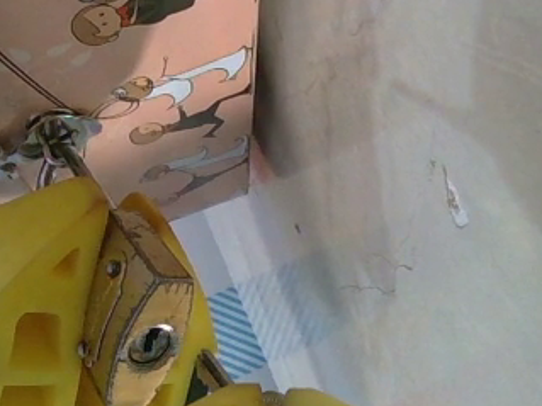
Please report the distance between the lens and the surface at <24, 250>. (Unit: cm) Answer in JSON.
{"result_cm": 12.2}
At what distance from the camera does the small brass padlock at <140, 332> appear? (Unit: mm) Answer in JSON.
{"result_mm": 117}
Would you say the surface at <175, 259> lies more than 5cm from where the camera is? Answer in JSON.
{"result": true}
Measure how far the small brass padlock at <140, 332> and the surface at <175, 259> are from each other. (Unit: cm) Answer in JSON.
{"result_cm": 1.4}
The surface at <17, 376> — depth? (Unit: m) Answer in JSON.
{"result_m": 0.121}
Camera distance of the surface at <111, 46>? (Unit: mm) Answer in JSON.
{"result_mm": 147}
